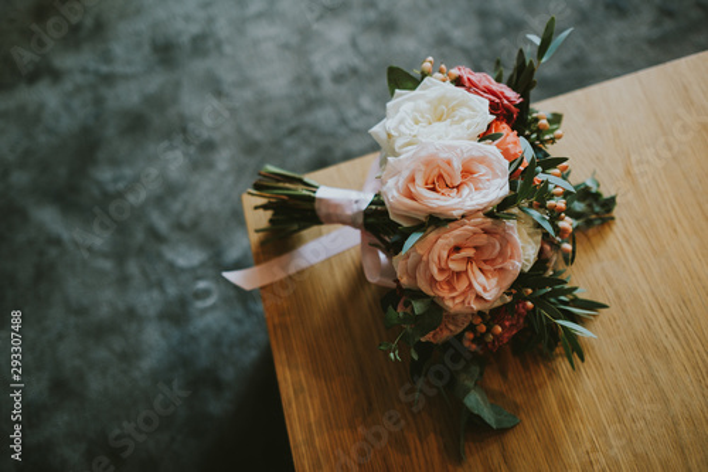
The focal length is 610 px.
Query: For my lab report, what is the width of the bundled stem at pixel (303, 206)?
(A) 4.6 centimetres
(B) 7.3 centimetres
Result: (A)
Query: Does the pink rose at pixel (463, 262) stretch wider than 5 centimetres?
(A) No
(B) Yes
Result: (B)
Query: What's the bouquet at pixel (465, 223)'s width?
(A) 26.0 centimetres
(B) 12.6 centimetres
Result: (A)
Query: So which is further, the pink ribbon at pixel (329, 241) or the bouquet at pixel (465, 223)?
(A) the pink ribbon
(B) the bouquet
Result: (A)
Query: How do the pink rose at pixel (463, 262) and the bundled stem at pixel (303, 206) compare, which is closer to the camera?
(A) the pink rose
(B) the bundled stem
Result: (A)
